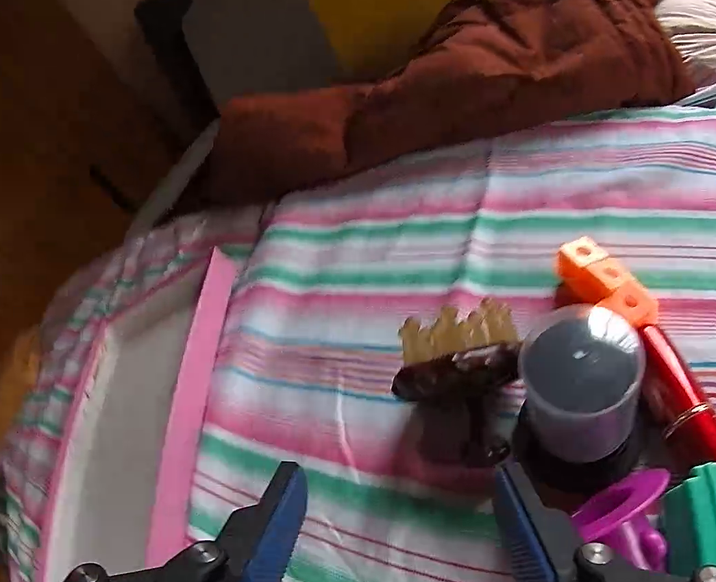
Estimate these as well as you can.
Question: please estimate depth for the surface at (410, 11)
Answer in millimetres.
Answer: Roughly 706 millimetres from the viewpoint.

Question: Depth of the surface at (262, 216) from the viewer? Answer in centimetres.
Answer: Somewhere near 42.8 centimetres.

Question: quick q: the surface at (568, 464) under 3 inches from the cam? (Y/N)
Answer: N.

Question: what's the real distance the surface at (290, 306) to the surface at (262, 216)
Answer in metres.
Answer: Estimated: 0.163 metres.

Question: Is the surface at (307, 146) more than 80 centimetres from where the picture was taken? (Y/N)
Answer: N.

